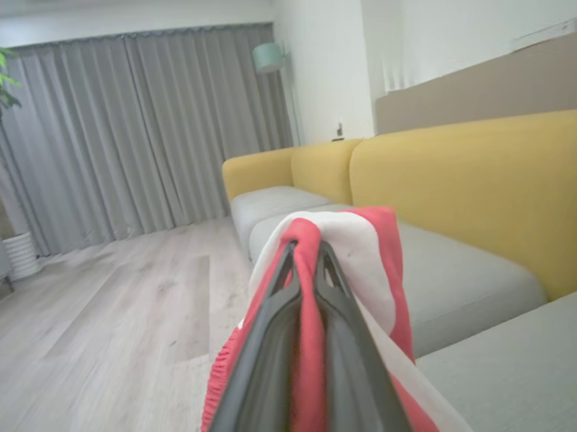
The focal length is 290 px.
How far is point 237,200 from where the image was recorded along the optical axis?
2495 millimetres

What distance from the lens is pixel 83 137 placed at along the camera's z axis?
123.81 inches

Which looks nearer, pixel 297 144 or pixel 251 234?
pixel 251 234

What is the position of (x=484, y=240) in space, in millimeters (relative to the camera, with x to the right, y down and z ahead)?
(572, 72, 810)

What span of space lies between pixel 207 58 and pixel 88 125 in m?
1.428

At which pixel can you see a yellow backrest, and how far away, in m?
(493, 180), 0.757 m

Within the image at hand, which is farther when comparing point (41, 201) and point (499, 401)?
point (41, 201)

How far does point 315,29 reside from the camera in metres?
2.353

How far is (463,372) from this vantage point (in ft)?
1.204

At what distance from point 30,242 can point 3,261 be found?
1.357 ft

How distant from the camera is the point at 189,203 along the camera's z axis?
3519mm

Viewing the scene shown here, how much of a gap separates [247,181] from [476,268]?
2.300 m

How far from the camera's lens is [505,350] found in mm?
388

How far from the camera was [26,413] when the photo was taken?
97.6 centimetres

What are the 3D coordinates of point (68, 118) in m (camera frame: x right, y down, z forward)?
(-2.217, -0.986, 3.078)

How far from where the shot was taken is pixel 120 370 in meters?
1.117

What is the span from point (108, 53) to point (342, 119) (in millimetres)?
2538

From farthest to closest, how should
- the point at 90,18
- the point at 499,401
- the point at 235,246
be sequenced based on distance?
the point at 90,18 > the point at 235,246 > the point at 499,401
